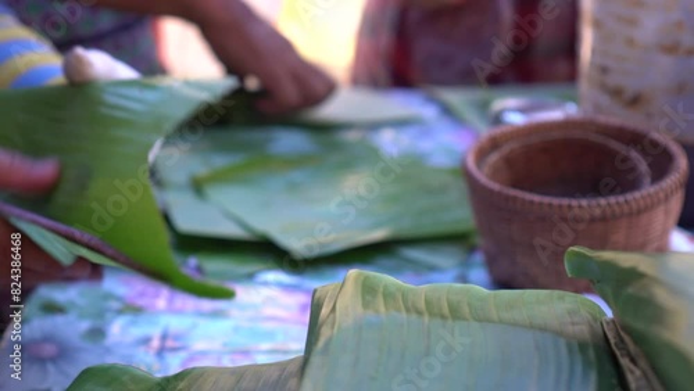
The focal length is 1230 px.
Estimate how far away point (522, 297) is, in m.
0.83
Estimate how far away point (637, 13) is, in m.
1.18
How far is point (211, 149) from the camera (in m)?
1.42
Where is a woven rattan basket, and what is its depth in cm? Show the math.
Pixel: (571, 196)
Edge pixels: (476, 218), (687, 168)
Apparent size = sqrt((687 - 476)^2 + (218 - 168)^2) = 217 px
Physical size: about 19.0 cm
Distance = focal length * physical size / apparent size = 1230 * 19.0 / 217 = 107.7 cm
